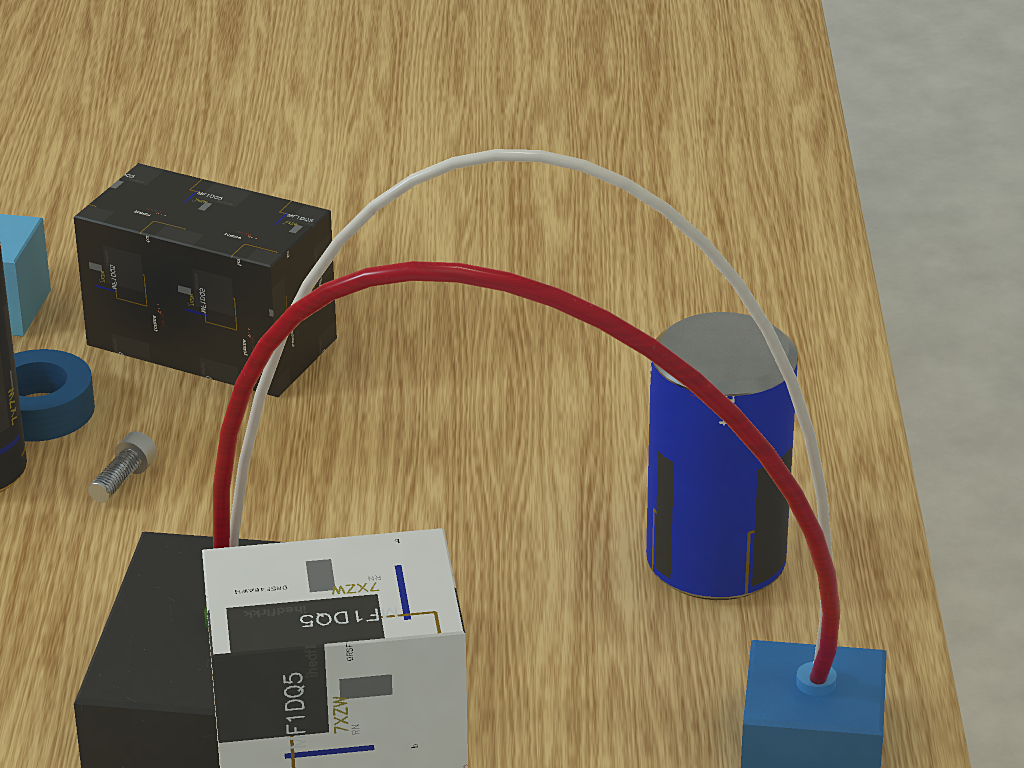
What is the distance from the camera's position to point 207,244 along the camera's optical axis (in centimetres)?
146.3

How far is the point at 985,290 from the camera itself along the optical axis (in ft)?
9.153

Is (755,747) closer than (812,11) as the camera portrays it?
Yes

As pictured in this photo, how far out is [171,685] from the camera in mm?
1234

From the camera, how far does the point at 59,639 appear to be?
1.325m

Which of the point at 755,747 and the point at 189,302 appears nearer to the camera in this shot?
the point at 755,747

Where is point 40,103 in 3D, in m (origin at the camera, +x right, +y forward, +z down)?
(-0.287, 1.759, -0.170)

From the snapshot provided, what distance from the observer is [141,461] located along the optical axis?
1428mm

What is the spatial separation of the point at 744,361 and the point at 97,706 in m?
0.322

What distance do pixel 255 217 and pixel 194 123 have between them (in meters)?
0.268

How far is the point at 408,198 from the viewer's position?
166.0cm

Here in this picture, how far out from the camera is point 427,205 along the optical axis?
165.3 cm

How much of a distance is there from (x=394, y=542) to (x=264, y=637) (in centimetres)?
7.4

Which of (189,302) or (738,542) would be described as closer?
(738,542)

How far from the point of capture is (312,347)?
4.956ft

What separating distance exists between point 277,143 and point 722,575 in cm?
50.5

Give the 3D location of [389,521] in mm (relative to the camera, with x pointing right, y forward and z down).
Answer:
(-59, 1400, 67)

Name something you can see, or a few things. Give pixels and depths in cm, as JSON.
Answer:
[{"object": "box", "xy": [200, 274], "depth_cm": 146.9}, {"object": "can", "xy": [708, 468], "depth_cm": 130.1}]
